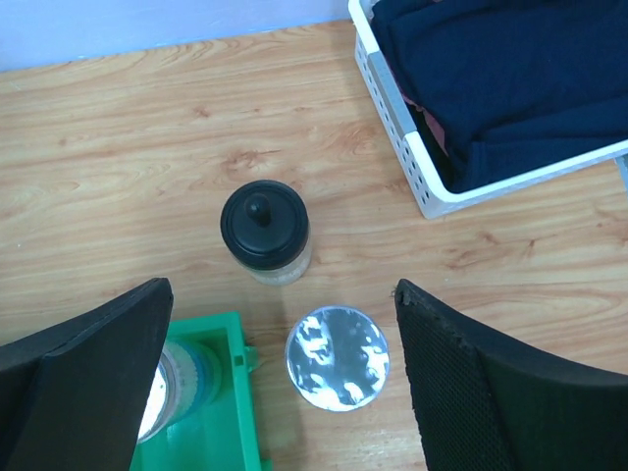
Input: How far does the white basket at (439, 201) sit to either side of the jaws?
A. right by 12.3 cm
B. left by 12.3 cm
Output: A
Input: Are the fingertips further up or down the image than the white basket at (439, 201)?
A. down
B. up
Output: A
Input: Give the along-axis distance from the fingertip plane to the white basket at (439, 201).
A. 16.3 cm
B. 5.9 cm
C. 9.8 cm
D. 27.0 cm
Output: A
